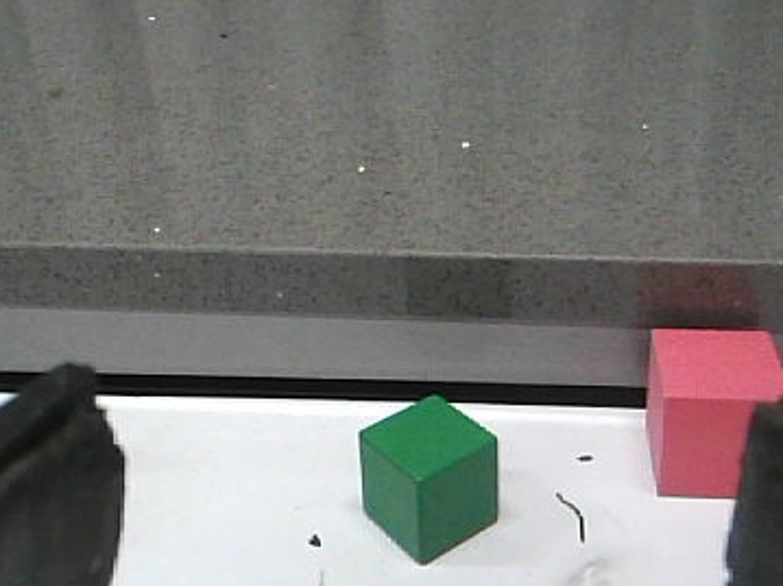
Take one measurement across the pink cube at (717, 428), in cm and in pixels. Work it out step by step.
True size ≈ 8.2 cm
Opposite edges: (717, 330), (717, 495)
Apparent size = 495 - 330 = 165 px
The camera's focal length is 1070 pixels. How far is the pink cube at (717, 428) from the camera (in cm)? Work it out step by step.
Distance = focal length * true size / apparent size = 1070 * 8.2 / 165 = 53.2 cm
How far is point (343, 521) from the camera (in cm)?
51.8
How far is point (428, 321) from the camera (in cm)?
58.4
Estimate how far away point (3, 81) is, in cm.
82.7
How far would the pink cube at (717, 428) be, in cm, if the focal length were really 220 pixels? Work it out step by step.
Distance = focal length * true size / apparent size = 220 * 8.2 / 165 = 10.9 cm
